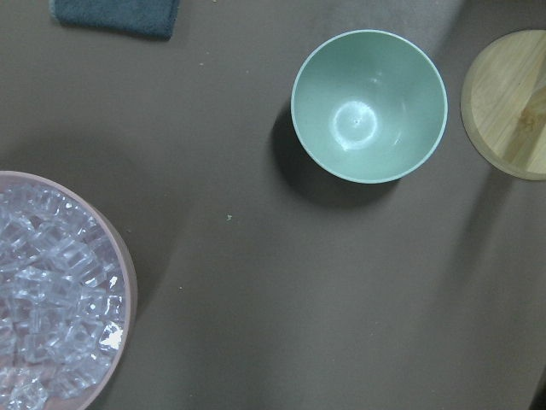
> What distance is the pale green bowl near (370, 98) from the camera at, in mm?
~383 mm.
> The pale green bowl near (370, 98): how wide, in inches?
~5.3 in.
